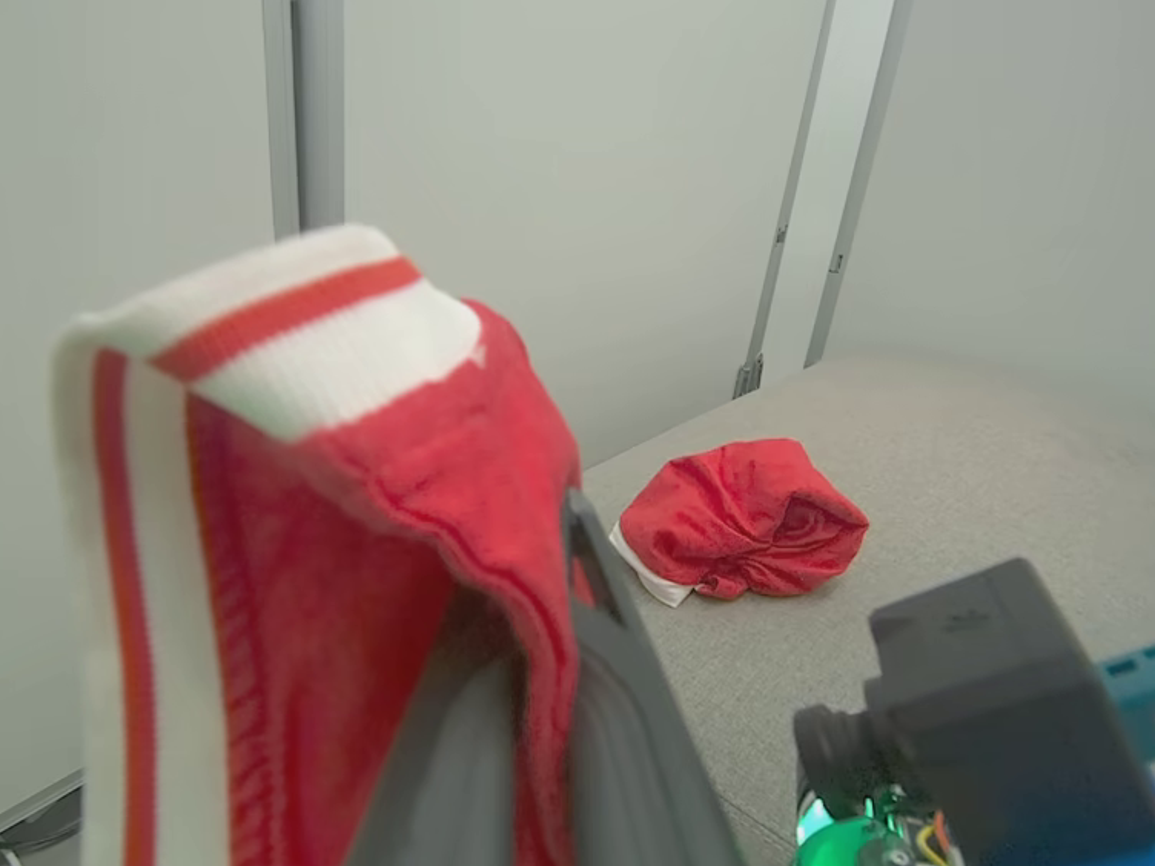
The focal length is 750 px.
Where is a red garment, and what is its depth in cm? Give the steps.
Location: (739, 524)
Edge pixels: (679, 457), (802, 592)
Size in the image = √((802 − 679)² + (592 − 457)²) = 183 px
Actual size ≈ 12.9 cm
Distance = focal length × actual size / size in the image = 750 × 12.9 / 183 = 52.9 cm
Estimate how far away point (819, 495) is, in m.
0.510
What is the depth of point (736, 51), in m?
1.108
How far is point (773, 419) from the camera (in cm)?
87.9
